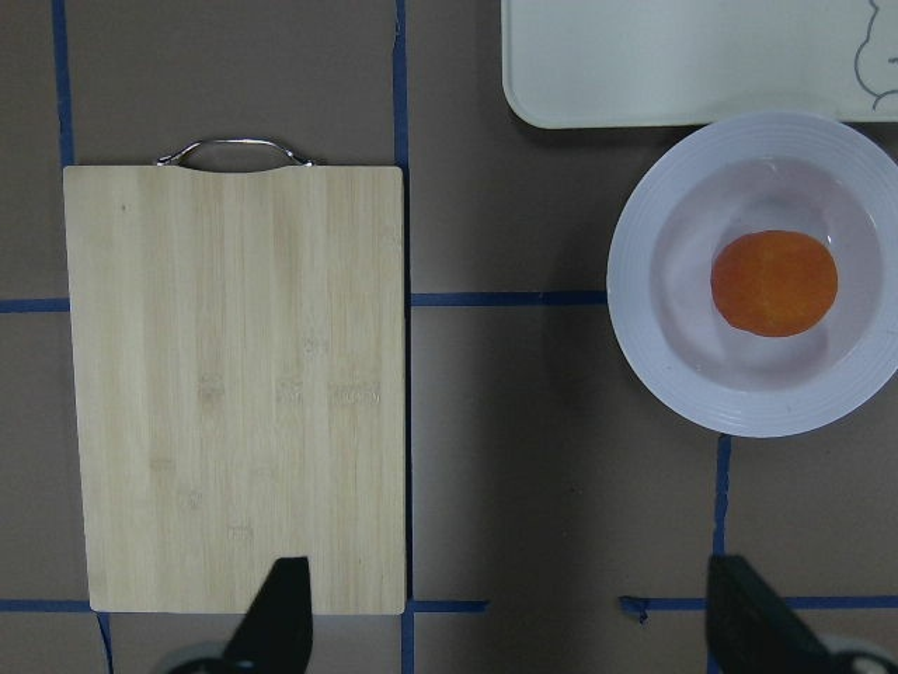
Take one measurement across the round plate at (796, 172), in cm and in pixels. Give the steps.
True span ~ 21.9 cm
Opposite edges: (752, 114), (752, 435)
Span in pixels = 435 - 114 = 321 px
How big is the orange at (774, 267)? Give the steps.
True span ~ 6.7 cm
Opposite edges: (774, 230), (774, 336)
Span in pixels = 336 - 230 = 106 px
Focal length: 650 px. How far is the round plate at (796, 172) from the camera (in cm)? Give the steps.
Distance from the camera = focal length * true span / span in pixels = 650 * 21.9 / 321 = 44.3 cm
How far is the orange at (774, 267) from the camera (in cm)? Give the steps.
Distance from the camera = focal length * true span / span in pixels = 650 * 6.7 / 106 = 41.1 cm
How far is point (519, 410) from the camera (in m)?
0.49
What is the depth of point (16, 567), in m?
0.51
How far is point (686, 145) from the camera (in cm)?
43.3
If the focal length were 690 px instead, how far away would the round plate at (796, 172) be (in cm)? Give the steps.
Distance from the camera = focal length * true span / span in pixels = 690 * 21.9 / 321 = 47.1 cm
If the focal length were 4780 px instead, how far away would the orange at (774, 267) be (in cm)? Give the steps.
Distance from the camera = focal length * true span / span in pixels = 4780 * 6.7 / 106 = 302.1 cm
